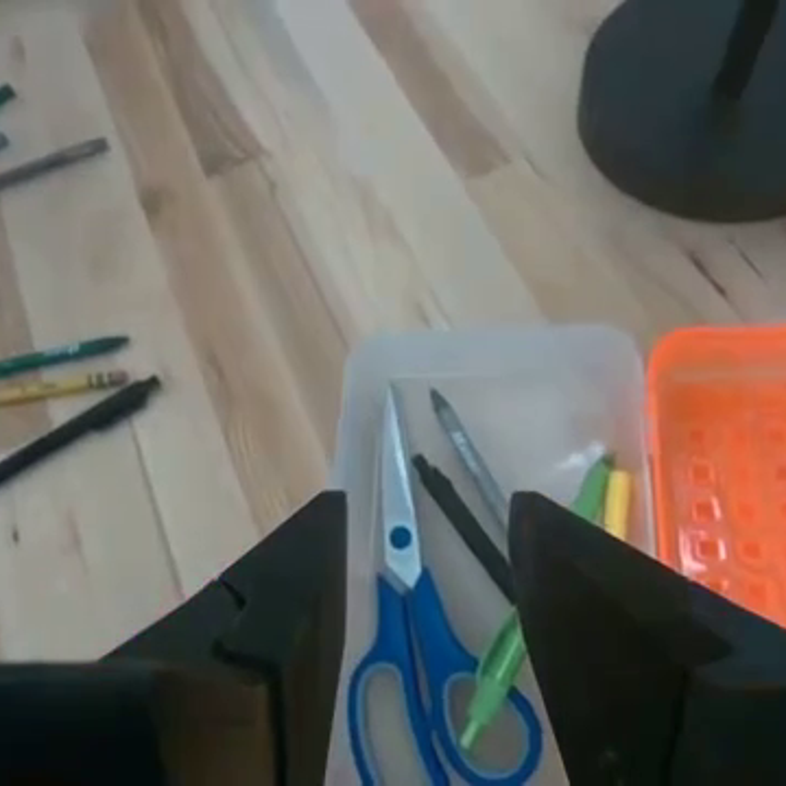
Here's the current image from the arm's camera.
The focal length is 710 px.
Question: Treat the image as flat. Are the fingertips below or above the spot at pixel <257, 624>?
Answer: Above.

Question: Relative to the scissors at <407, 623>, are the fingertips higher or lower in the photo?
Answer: Higher.

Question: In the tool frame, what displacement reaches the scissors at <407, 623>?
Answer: Right 0.3 in; down 5.6 in; forward 6.1 in.

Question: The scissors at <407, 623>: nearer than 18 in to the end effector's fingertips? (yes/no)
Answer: Yes.

